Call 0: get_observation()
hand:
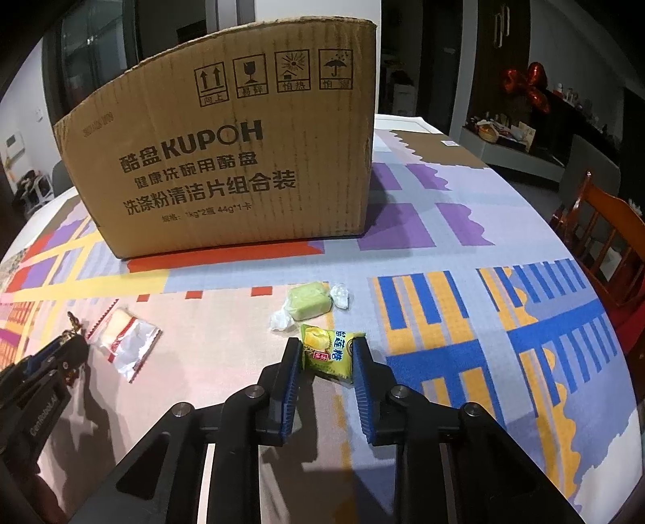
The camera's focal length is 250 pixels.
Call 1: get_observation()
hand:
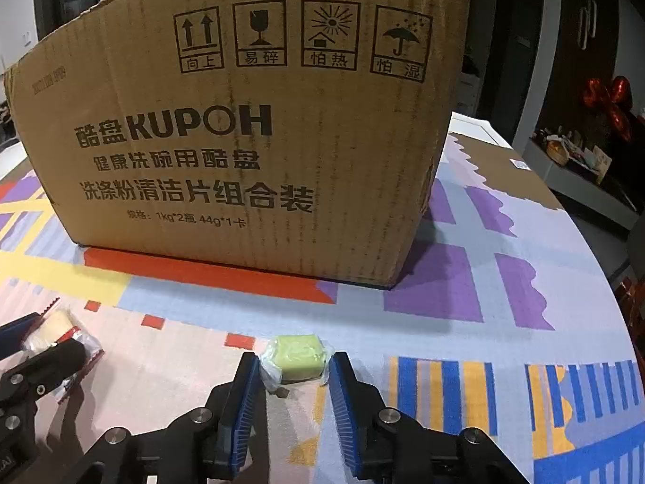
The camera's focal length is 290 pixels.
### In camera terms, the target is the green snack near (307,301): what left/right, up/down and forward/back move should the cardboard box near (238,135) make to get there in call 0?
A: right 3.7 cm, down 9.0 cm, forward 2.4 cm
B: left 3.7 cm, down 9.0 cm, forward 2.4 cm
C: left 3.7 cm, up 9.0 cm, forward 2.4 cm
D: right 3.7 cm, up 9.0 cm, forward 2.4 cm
A

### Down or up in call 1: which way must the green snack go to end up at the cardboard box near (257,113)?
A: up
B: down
A

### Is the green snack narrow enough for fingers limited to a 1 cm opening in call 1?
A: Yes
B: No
B

